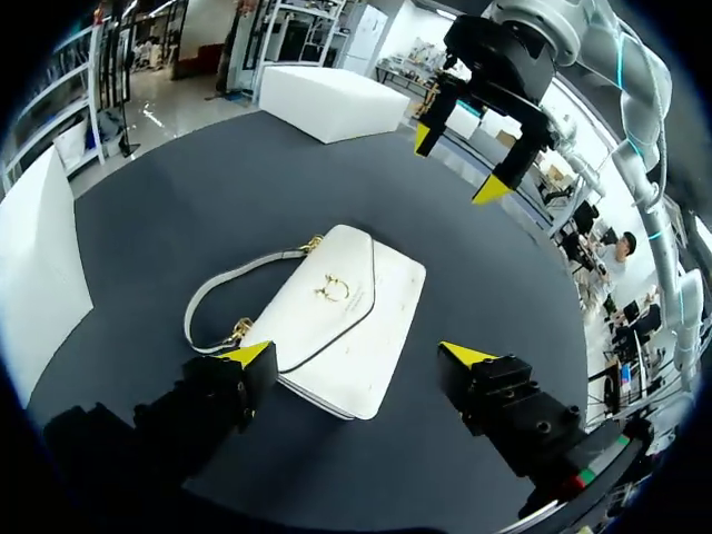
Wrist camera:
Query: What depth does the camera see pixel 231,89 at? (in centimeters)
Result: 240.0 centimeters
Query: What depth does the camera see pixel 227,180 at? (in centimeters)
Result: 35.3 centimeters
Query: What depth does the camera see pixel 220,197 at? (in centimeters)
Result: 32.6 centimeters
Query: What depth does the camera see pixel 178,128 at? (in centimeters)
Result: 184.0 centimeters
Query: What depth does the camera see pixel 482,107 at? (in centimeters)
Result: 16.6 centimeters
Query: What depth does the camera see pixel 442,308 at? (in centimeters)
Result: 34.5 centimeters
